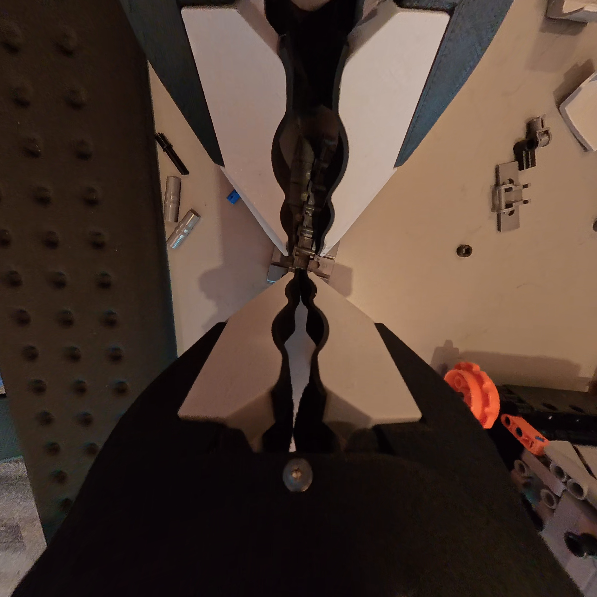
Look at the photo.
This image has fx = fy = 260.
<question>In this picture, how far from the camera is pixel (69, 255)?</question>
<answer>Approximately 5.4 inches.</answer>
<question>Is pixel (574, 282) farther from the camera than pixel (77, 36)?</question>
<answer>yes</answer>
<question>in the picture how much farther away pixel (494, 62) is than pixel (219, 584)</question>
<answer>Estimated 3.9 inches.</answer>
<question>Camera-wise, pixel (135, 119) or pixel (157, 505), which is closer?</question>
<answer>Pixel (157, 505) is closer.</answer>
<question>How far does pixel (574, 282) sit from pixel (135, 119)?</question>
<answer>About 10.9 inches apart.</answer>
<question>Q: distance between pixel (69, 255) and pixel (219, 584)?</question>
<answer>roughly 6.4 inches</answer>
